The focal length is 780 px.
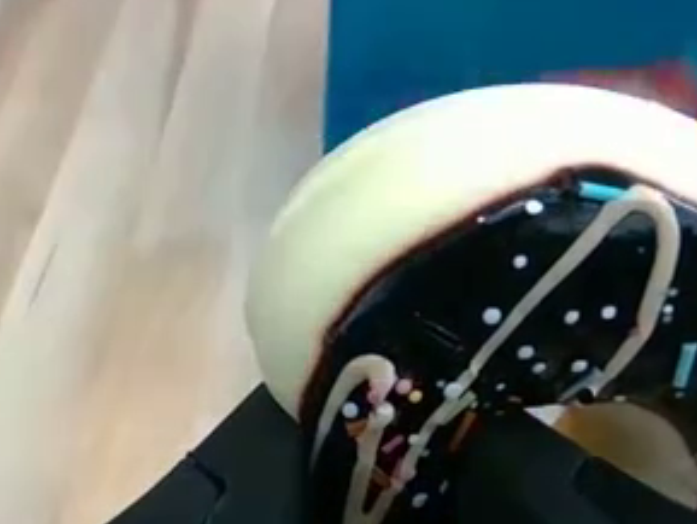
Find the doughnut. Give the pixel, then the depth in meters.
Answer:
(575,370), 0.077 meters

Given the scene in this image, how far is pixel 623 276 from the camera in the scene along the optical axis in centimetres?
7.3

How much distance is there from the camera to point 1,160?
1.239 feet

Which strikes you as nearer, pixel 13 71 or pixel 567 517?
pixel 567 517

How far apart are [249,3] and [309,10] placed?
0.038 metres

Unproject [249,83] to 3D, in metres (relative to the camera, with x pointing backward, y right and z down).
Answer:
(-0.428, -0.055, -0.098)

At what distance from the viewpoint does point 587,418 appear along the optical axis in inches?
3.25

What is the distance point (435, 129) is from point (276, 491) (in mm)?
37

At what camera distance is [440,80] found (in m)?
0.430

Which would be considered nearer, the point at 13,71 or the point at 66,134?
the point at 66,134

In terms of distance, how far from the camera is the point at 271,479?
0.229 feet

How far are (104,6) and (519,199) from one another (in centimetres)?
45.8

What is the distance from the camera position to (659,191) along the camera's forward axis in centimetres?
7.2

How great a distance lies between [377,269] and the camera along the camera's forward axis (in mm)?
71

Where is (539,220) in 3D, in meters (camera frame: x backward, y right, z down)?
(-0.070, 0.017, -0.004)

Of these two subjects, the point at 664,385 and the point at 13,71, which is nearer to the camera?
the point at 664,385

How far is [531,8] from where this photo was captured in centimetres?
40.0
